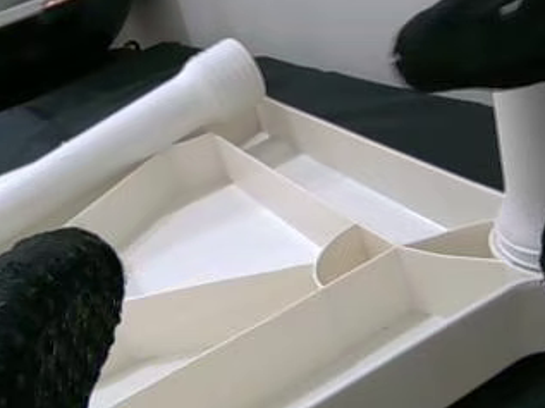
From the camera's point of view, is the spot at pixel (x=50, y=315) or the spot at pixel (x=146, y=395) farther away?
spot at pixel (x=146, y=395)
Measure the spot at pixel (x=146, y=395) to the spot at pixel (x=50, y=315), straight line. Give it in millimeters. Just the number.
174
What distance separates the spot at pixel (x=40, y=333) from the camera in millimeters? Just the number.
76
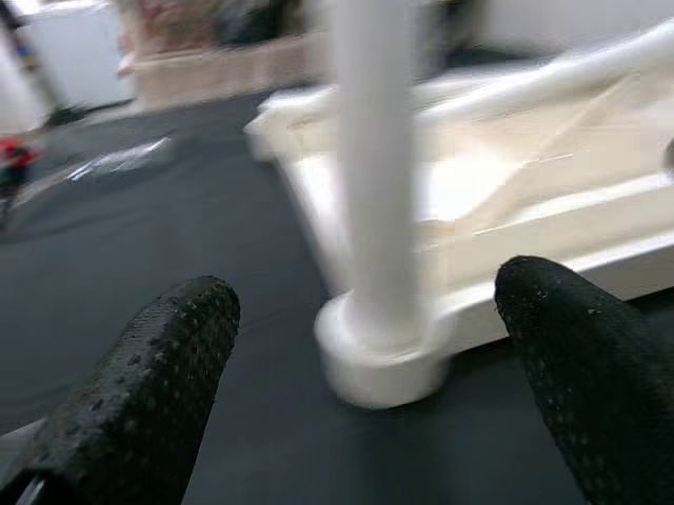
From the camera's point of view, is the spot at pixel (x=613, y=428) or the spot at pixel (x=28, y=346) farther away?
spot at pixel (x=28, y=346)
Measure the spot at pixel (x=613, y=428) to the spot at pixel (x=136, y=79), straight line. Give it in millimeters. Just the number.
1193
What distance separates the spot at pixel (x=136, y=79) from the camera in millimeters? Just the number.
1037
